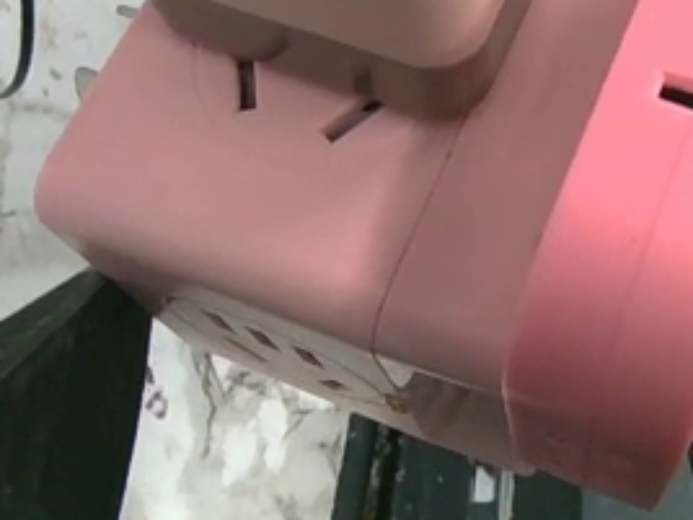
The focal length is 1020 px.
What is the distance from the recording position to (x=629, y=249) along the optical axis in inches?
3.36

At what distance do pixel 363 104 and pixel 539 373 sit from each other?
0.038m

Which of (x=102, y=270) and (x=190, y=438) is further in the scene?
(x=190, y=438)

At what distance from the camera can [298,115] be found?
111mm

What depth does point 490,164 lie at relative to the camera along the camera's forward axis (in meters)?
0.104

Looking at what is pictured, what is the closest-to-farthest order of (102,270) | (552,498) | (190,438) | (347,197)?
(347,197)
(102,270)
(190,438)
(552,498)

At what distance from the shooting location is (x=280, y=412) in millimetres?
403

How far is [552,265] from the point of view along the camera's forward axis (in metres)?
0.087

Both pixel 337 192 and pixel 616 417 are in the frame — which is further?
pixel 337 192

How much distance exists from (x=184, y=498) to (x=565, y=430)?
0.288m

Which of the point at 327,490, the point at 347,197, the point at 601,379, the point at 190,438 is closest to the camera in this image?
the point at 601,379

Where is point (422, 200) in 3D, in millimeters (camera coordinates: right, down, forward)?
(8, -6, 105)

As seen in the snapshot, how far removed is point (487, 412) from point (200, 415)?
276 mm

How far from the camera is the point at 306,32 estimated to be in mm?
103

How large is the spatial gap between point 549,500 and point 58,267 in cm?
26.4

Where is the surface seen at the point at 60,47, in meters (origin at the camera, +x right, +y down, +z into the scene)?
(-0.106, -0.080, 0.388)

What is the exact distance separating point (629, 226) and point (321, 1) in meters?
0.035

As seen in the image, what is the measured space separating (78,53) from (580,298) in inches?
13.39

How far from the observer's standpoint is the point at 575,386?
86mm

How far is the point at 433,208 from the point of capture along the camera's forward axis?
10.4cm

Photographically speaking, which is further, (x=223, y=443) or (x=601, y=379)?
(x=223, y=443)

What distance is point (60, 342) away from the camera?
0.120m

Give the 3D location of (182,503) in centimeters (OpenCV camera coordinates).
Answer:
(-5.4, 8.1, 36.1)
